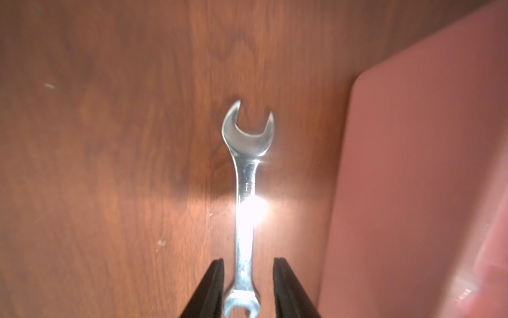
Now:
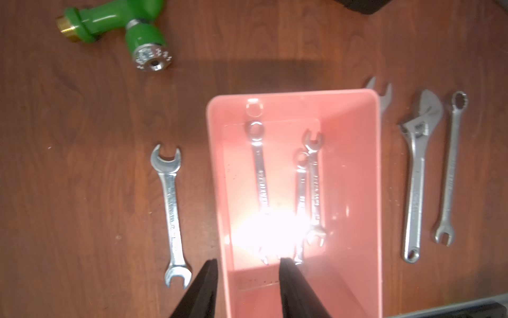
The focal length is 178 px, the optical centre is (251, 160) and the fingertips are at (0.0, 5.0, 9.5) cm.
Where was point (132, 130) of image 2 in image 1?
[191, 66]
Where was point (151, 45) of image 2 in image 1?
out of view
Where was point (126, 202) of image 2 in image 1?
[176, 194]
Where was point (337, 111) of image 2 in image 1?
out of view
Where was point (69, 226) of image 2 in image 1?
[91, 218]
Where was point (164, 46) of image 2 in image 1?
out of view
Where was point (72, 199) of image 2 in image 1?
[92, 178]
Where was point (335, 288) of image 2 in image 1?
out of view
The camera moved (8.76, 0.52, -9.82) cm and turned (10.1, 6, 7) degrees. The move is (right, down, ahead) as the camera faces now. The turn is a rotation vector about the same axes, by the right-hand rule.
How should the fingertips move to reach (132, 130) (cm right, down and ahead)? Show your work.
Same point in image 1: (191, 66)
Lens distortion: small
Corrected for the turn = (191, 66) rotated by (-10.1, -6, -7) degrees = (165, 109)
Parallax in x = 165 - 132 = 33 px
Pixels from centre = 165 - 251 = -86 px
Depth = (focal length · move right - pixels from centre · move ahead) / parallax = (178 · 8.76 - (-86) · (-9.82)) / 33 = (1559.28 - 844.52) / 33 = 714.76 / 33 = 21.7 cm
Right of the camera ≈ -14.5 cm
Down from the camera ≈ -3.5 cm
Offset = (right, down, depth) - fingertips = (-14.5, -3.5, 21.7) - (0.0, 5.0, 9.5) = (-14.5, -8.5, 12.2) cm
Between the fingers? no
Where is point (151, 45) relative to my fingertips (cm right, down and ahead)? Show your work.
Same point in image 1: out of view, so can't triangulate
Depth by eye ≈ 17.1 cm
Right of the camera ≈ -9.6 cm
Down from the camera ≈ -10.4 cm
Offset = (right, down, depth) - fingertips = (-9.6, -10.4, 17.1) - (0.0, 5.0, 9.5) = (-9.6, -15.4, 7.6) cm
Between the fingers? no
